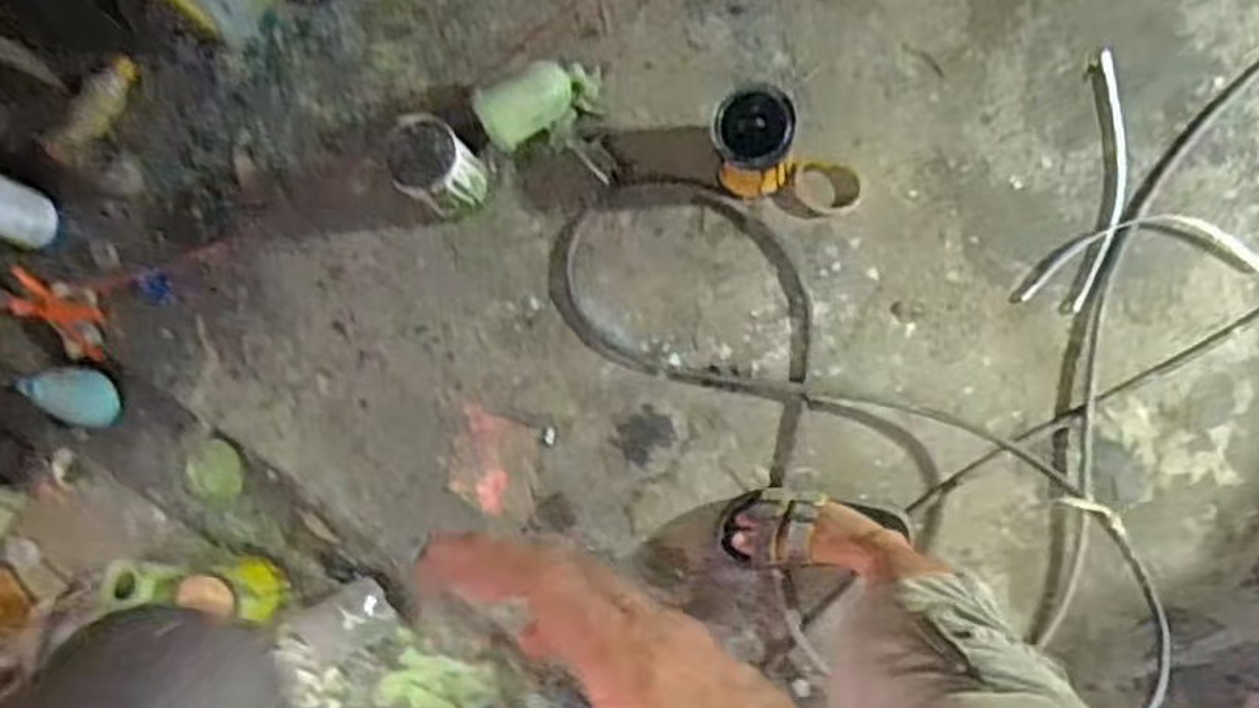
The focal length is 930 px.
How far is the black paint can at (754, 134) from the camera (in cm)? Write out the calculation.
Edge pixels: (754, 84), (754, 199)
Physical size ≈ 15.2 cm
Size in pixels = 199 − 84 = 115 px
Depth = focal length × physical size / size in pixels = 930 × 15.2 / 115 = 122.9 cm
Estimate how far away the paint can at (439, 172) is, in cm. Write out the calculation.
Edge pixels: (389, 135), (487, 201)
Physical size ≈ 16.4 cm
Size in pixels = √((487 − 389)² + (201 − 135)²) = 118 px
Depth = focal length × physical size / size in pixels = 930 × 16.4 / 118 = 129.3 cm
